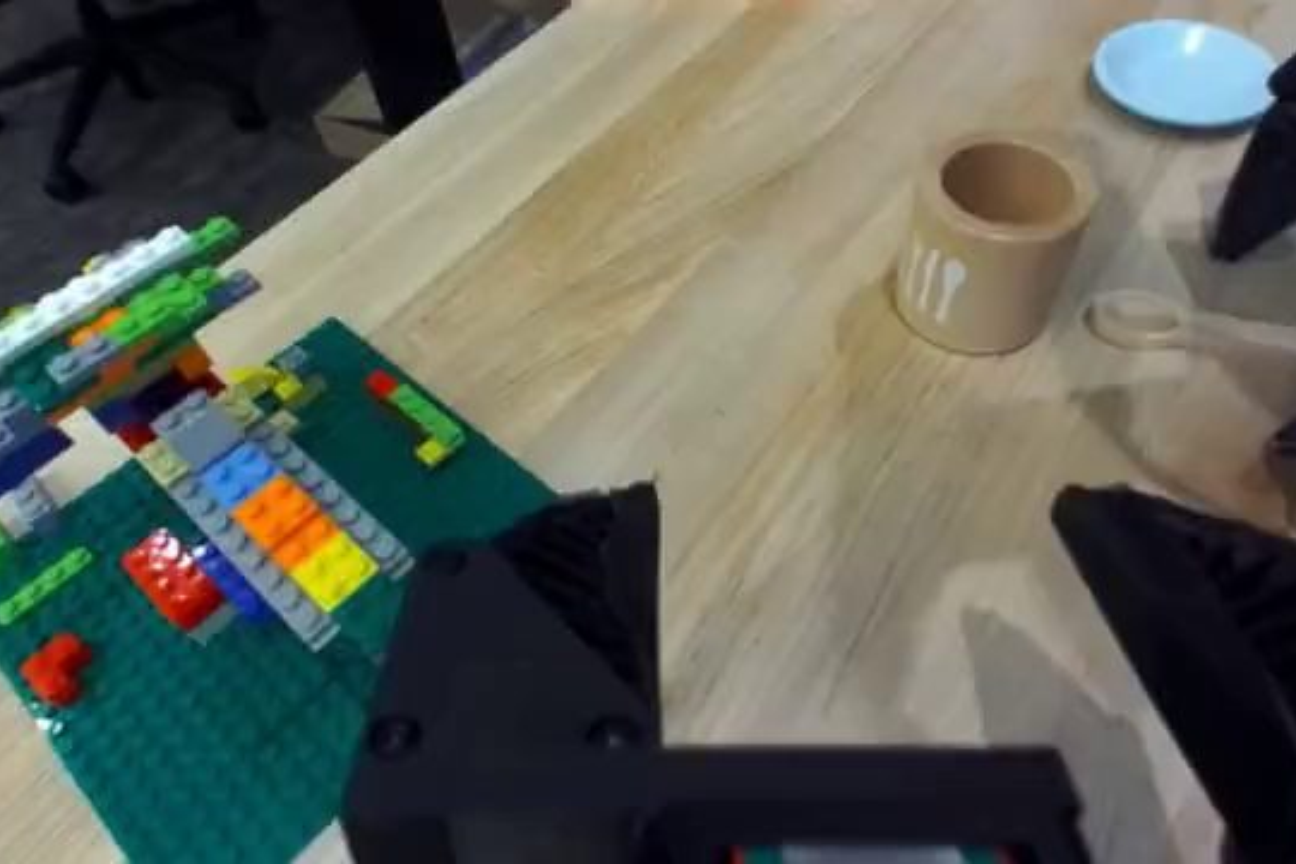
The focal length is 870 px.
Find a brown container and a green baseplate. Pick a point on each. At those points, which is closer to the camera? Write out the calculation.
Brown container: at (1006, 188), depth ≈ 31.9 cm
Green baseplate: at (205, 735), depth ≈ 26.0 cm
Comparison: 26.0 < 31.9
Closer to the camera: green baseplate
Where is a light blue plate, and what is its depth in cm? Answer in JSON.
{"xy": [1182, 70], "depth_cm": 40.9}
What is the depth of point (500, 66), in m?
0.458
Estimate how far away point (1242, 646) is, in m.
0.151
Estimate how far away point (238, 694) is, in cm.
26.6
